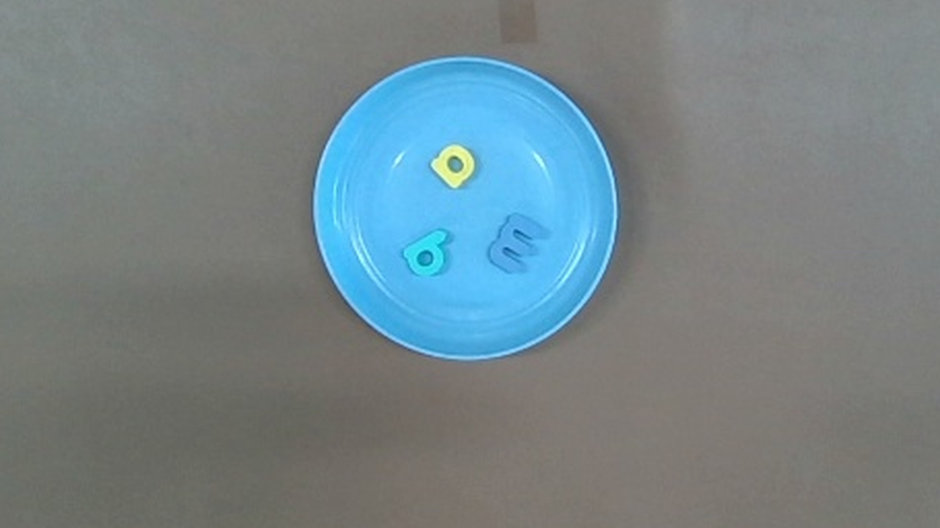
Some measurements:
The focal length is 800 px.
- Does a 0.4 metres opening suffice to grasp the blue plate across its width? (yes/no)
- yes
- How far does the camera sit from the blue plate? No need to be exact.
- 0.54 metres
